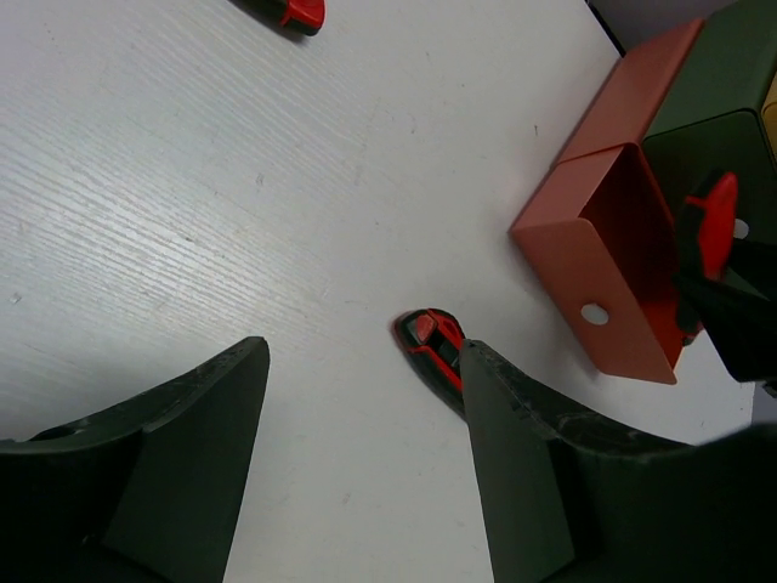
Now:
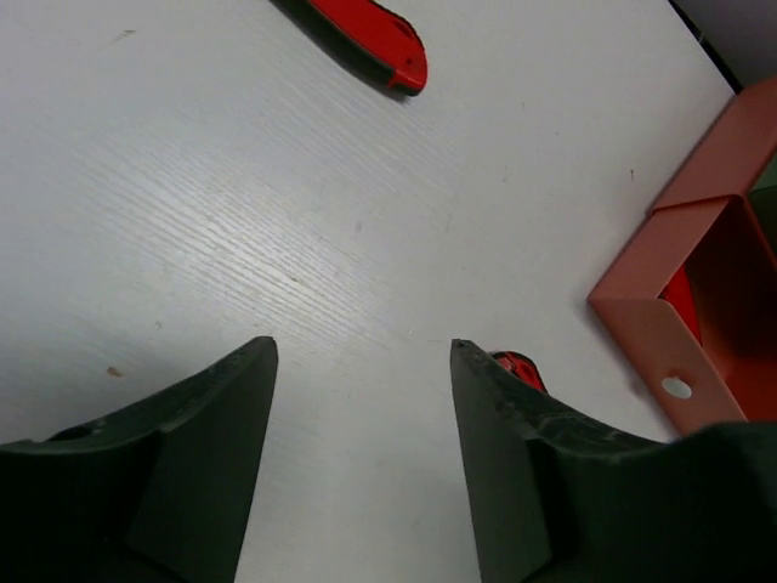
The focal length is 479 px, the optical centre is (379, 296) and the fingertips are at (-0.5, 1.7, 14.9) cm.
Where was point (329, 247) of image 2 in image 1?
[227, 202]
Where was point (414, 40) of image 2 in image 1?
out of view
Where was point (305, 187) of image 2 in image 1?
[193, 134]
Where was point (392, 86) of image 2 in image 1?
[286, 23]
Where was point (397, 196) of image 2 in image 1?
[300, 145]
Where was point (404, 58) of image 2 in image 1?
out of view
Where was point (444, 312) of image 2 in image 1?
[360, 271]
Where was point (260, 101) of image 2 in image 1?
[130, 31]
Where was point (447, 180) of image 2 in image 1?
[353, 129]
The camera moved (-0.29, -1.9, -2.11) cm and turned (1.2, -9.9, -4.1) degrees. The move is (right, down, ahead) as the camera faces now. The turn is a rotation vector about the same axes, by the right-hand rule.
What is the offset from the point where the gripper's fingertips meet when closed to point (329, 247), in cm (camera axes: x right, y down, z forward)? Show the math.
Same point in image 1: (227, 202)
Lens distortion: small
With the camera's turn undone = (227, 202) rotated by (-1.2, 9.9, 4.1) degrees = (321, 208)
Shift in y = 208 - 247 = -39 px
Pixels from centre = 208 - 296 = -88 px
Depth = (focal length × move down - pixels from centre × move ahead) / shift = (479 × (-1.9) - (-88) × (-2.11)) / (-39) = (-910.1 - 185.68) / (-39) = -1095.78 / (-39) = 28.1 cm
Right of the camera = (x - centre x) × depth / focal length = (329 - 379) × 28.1 / 479 = -2.9 cm
Down from the camera = (y - centre y) × depth / focal length = (247 - 296) × 28.1 / 479 = -2.9 cm
Offset = (right, down, depth) - fingertips = (-2.9, -2.9, 28.1) - (-0.5, 1.7, 14.9) = (-2.4, -4.6, 13.2) cm
If I closed now, would that point be between the fingertips? no
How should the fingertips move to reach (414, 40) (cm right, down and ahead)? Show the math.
Same point in image 1: out of view, so can't triangulate
Estimated depth ≈ 28.3 cm
Right of the camera ≈ 2.1 cm
Down from the camera ≈ -15.3 cm
Offset = (right, down, depth) - fingertips = (2.1, -15.3, 28.3) - (-0.5, 1.7, 14.9) = (2.6, -17.0, 13.4) cm
If I closed now, would that point be between the fingertips? no
